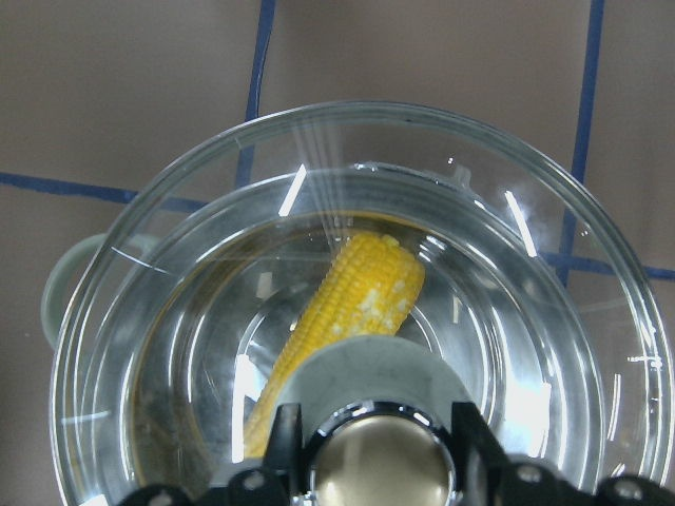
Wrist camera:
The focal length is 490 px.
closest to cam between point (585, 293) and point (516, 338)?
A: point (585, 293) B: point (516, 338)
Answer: B: point (516, 338)
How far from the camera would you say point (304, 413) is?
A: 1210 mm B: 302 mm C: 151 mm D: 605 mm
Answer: C: 151 mm
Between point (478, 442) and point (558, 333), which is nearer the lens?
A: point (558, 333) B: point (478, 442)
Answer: B: point (478, 442)
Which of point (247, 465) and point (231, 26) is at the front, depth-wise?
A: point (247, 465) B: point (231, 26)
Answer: A: point (247, 465)
